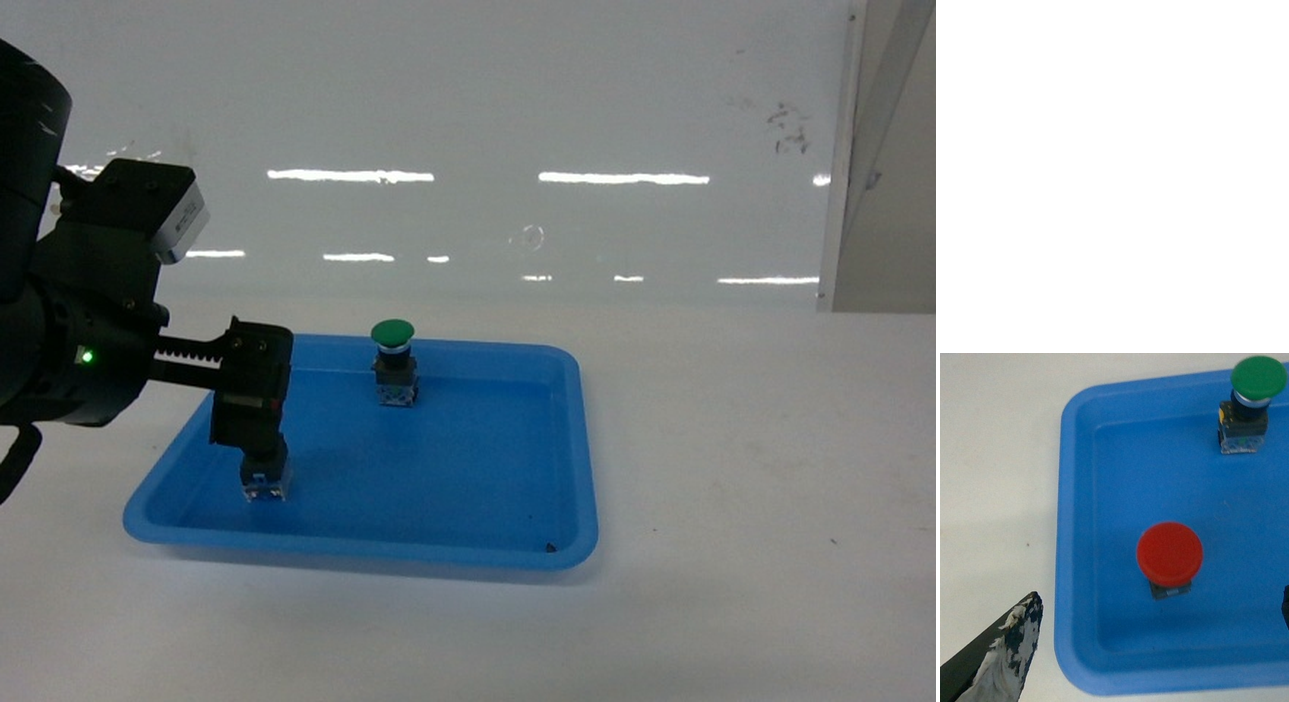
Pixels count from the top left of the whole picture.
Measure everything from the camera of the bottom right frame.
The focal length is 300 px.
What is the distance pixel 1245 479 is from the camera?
25.2 centimetres

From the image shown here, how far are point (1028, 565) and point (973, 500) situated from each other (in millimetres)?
90

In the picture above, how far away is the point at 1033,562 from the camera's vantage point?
0.849 feet

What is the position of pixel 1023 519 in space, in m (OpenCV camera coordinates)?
(-0.082, -0.007, 0.276)

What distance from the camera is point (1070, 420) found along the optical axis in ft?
0.884

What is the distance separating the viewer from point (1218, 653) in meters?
0.202

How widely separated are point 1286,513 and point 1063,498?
18.5cm

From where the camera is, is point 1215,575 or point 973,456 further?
point 973,456

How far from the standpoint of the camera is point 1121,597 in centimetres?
23.2

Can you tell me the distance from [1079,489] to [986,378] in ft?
0.680

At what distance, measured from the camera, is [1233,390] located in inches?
8.25

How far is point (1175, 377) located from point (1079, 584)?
205mm

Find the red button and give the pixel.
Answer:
(1169, 553)

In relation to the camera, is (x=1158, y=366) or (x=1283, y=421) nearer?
(x=1283, y=421)

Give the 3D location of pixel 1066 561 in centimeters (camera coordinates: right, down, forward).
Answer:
(-3.6, 2.5, 22.1)

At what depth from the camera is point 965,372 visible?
360mm

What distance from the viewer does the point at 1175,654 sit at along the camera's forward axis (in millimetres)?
206

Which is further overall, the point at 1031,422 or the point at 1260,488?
the point at 1031,422

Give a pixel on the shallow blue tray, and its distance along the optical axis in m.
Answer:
(1075,498), 0.242 m
